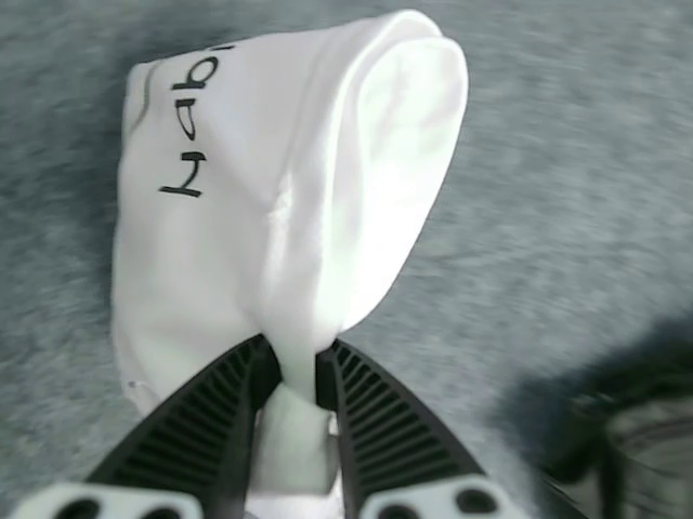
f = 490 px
The range from the camera to point [635, 317] is 9.7 inches.
In this image, the depth of point [616, 118] is roughly 9.5 inches.
The distance from point [675, 204] to point [282, 180] is 8.6 inches.
